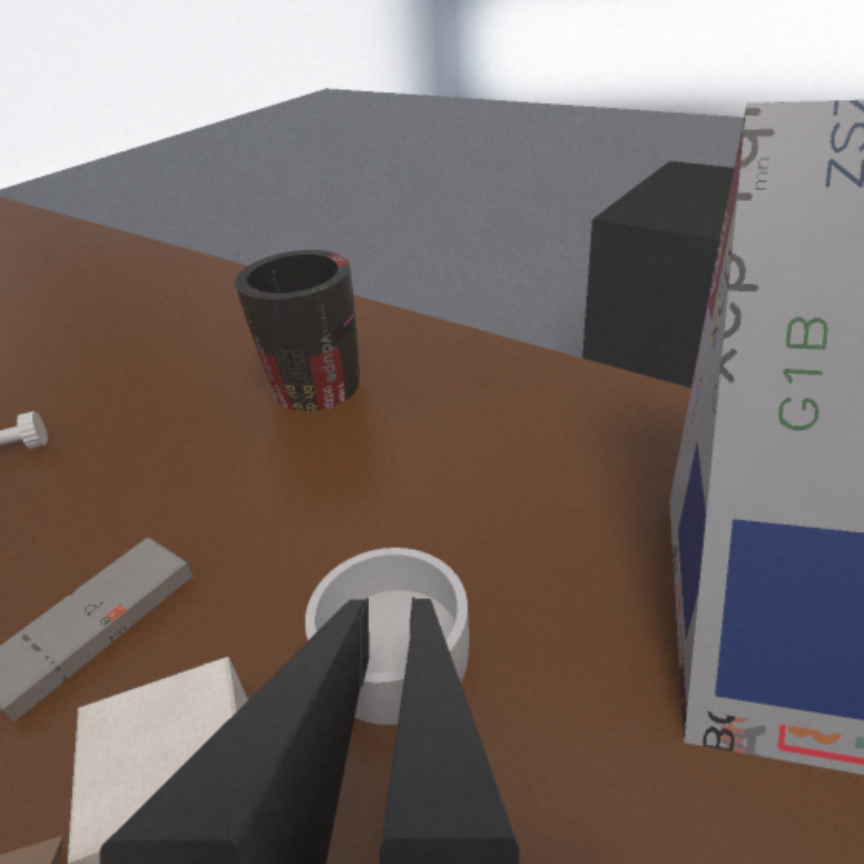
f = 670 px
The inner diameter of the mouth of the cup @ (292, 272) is 4 centimetres.
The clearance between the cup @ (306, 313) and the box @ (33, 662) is 8 centimetres.
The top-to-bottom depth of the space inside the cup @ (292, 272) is 5 centimetres.
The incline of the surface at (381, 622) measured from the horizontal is 0 degrees.
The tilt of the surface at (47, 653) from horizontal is 0 degrees.
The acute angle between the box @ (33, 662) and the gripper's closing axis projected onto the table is 54 degrees.
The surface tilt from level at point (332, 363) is 85 degrees.
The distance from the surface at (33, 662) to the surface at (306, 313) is 14 centimetres.
